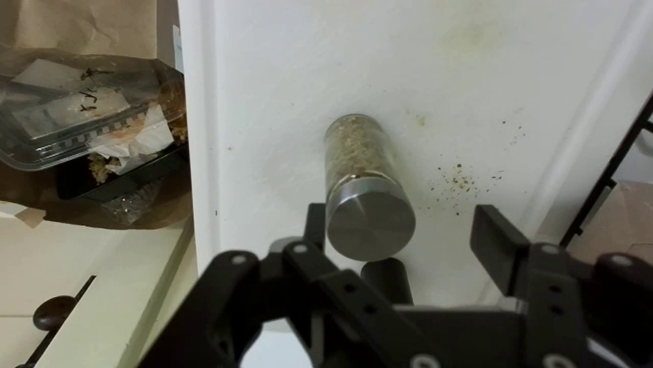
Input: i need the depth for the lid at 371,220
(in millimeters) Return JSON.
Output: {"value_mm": 180}
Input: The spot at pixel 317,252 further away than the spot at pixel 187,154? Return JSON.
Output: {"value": false}
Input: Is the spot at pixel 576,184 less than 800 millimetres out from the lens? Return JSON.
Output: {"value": true}
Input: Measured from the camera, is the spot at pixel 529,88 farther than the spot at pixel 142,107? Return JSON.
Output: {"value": false}
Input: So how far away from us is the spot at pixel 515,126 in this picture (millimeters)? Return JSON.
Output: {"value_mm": 262}
